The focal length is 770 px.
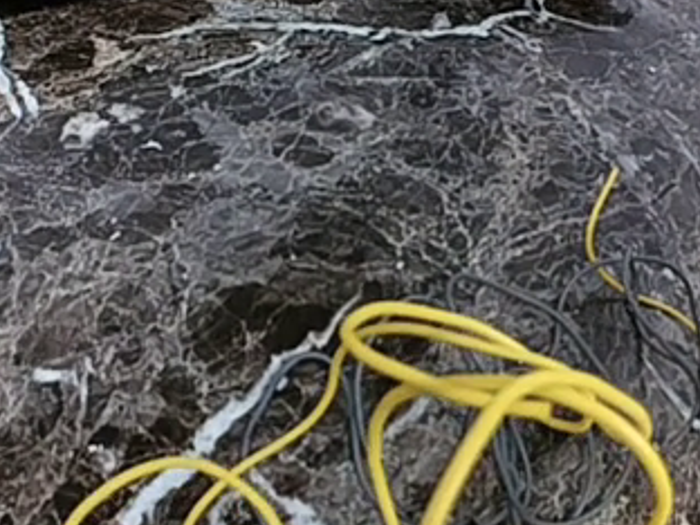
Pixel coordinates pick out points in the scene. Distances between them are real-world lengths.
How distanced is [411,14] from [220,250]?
14.6 cm

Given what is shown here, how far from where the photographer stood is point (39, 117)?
224mm

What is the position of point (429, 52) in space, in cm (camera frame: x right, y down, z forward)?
(3.1, -8.2, 29.3)

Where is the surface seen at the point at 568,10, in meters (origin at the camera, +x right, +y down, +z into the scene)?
(0.104, -0.121, 0.346)

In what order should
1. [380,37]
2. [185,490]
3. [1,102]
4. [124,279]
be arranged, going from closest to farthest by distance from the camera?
[185,490] → [124,279] → [1,102] → [380,37]

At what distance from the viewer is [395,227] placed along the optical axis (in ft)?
0.781

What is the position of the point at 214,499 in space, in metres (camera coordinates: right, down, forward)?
(-0.033, 0.056, 0.176)

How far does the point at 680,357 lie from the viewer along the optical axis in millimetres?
241

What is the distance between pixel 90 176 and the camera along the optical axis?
21.7 centimetres

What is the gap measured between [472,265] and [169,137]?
0.102m

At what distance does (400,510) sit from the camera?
0.186 m

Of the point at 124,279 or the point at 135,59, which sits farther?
the point at 135,59

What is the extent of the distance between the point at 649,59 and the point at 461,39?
0.345ft

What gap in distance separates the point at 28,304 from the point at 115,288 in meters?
0.024

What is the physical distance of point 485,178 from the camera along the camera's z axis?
0.262 metres

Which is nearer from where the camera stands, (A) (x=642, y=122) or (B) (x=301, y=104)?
(B) (x=301, y=104)

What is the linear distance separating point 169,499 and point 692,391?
0.168 meters

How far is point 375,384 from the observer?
8.09 inches

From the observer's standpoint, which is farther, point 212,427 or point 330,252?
point 330,252

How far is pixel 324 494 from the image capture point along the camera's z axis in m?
0.184

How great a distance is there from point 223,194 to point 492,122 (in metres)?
0.110

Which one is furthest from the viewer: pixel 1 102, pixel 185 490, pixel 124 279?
pixel 1 102

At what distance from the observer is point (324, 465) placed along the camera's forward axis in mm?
189
